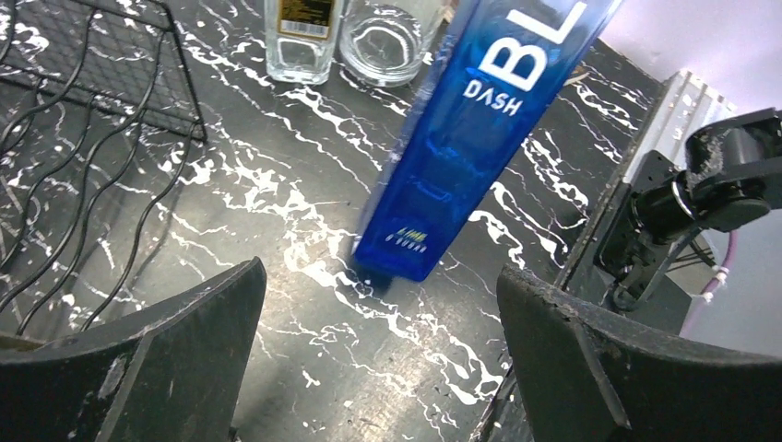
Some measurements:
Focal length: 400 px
Question: From the wrist camera, does the bottle at column 302, row 22 show up left or right of the gripper? Reply in plain English.
Answer: Left, as far as I can tell.

Question: What depth does the camera see the bottle at column 302, row 22 at (centimetres)? Reply in plain English.
Answer: Approximately 33.6 cm.

